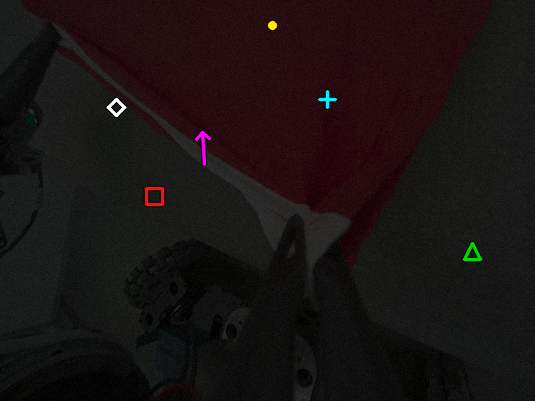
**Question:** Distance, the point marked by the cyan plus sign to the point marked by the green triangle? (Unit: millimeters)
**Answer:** 101 mm

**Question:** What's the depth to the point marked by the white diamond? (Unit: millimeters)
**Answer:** 259 mm

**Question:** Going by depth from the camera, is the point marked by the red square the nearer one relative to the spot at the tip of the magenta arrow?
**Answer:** no

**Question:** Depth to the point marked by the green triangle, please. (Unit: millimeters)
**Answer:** 115 mm

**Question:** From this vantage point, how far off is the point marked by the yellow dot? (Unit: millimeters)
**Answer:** 157 mm

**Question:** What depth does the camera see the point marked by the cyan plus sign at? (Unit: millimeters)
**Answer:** 138 mm

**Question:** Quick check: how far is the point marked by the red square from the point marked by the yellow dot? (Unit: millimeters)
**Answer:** 162 mm

